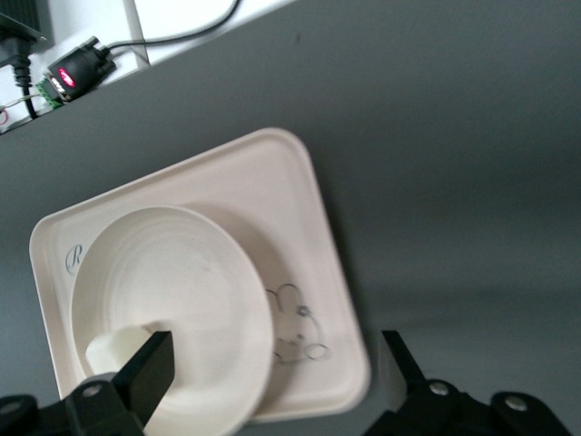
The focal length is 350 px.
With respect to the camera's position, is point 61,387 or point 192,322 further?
point 61,387

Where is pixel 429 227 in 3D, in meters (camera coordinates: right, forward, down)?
(0.099, 0.253, 0.006)

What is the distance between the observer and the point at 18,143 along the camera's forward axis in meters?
0.377

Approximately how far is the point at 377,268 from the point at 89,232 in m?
0.281

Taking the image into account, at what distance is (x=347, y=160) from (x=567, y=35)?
0.161 m

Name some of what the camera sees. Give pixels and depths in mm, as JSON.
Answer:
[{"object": "bun", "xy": [113, 350], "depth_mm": 320}, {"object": "plate", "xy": [172, 272], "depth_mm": 317}, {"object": "tray", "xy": [300, 209], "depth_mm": 279}]

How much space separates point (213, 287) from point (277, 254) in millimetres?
66

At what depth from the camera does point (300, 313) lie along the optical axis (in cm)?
28.1

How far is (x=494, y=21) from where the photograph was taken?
0.239 m

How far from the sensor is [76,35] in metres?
0.367

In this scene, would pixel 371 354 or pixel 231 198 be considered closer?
pixel 371 354

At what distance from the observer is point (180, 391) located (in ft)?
1.039

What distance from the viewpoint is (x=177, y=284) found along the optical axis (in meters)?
0.316

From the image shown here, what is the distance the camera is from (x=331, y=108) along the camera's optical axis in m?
0.274

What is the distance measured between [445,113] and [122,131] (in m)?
0.286

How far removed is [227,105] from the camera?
30.2 centimetres

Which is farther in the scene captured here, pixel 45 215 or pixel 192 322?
pixel 45 215

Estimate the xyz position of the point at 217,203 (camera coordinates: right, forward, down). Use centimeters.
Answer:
(-6.5, 30.3, -1.3)
